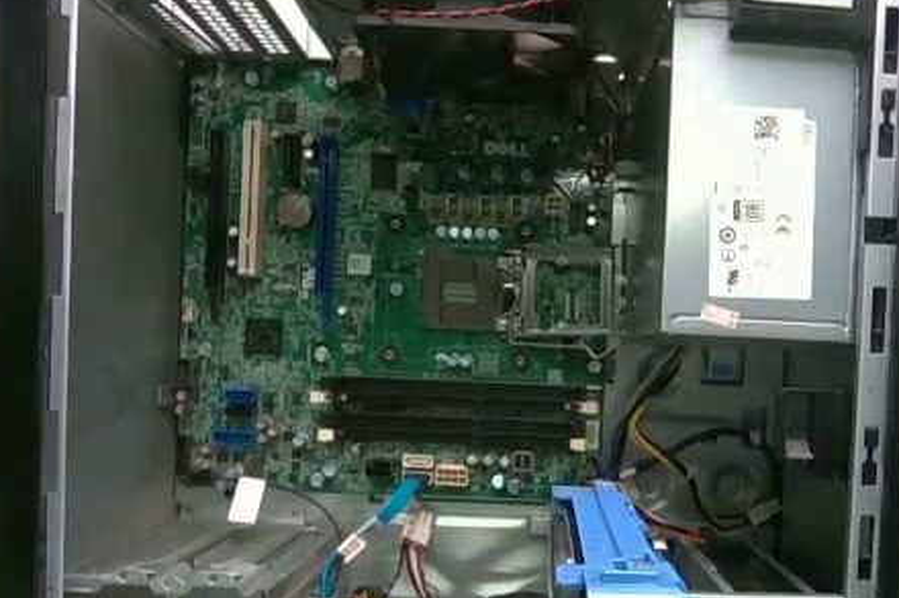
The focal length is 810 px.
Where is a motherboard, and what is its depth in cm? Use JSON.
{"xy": [399, 305], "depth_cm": 46.5}
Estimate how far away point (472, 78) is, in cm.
38.4
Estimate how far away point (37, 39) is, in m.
0.303
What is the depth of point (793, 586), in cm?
36.4
